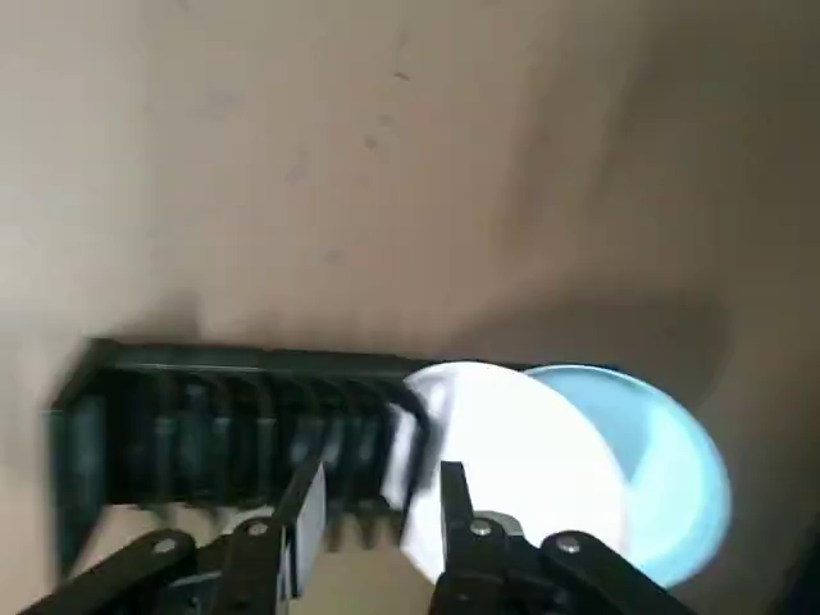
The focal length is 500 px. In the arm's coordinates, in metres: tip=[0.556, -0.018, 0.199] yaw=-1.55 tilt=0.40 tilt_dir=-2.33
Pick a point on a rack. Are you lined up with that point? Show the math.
Rack: pixel (210, 431)
Going straight down, the gripper lands at: (313, 284)
Error right in the picture ≈ -0.076 m
Error up in the picture ≈ -0.080 m
Picture right, in the arm's axes = (cos(yaw), sin(yaw)) = (cos(-1.55), sin(-1.55)) = (0.021, -1.000)
Picture up, in the arm's axes = (-sin(yaw), cos(yaw)) = (1.000, 0.021)
Move = error right × picture right + error up × picture up = -0.076 × (0.021, -1.000) + (-0.080) × (1.000, 0.021) = (-0.082, 0.074) m
New position = tip + move = (0.556, -0.018) + (-0.082, 0.074) = (0.474, 0.056) m
Length of the move = √((-0.082)² + 0.074²) = 0.110 m
Lined up (within 0.02 m)? 0.110 ≥ 0.02, so no
